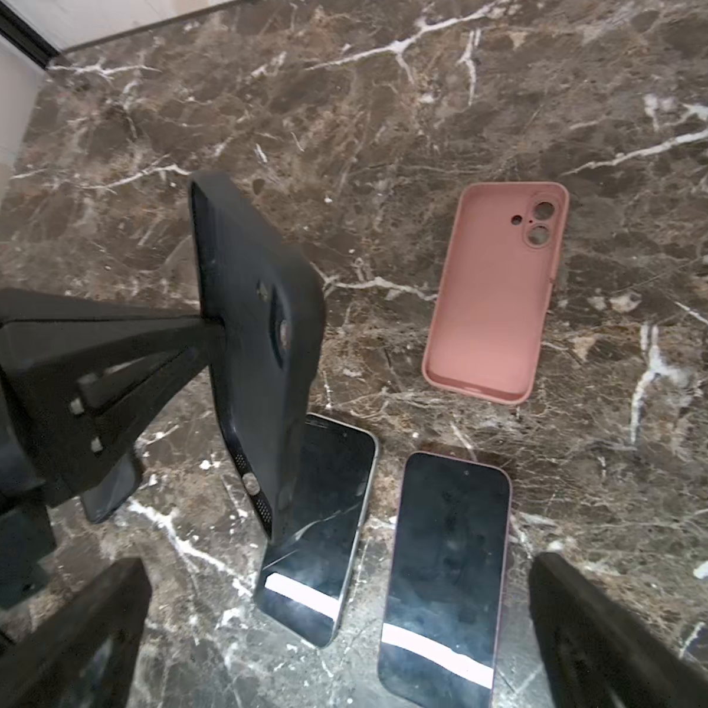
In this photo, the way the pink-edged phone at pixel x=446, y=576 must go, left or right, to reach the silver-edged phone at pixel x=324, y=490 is left.
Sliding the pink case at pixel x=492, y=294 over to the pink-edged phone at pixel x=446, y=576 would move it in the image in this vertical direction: down.
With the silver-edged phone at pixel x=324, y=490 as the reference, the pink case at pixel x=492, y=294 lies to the right in the picture.
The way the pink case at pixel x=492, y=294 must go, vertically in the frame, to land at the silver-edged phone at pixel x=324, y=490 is down.
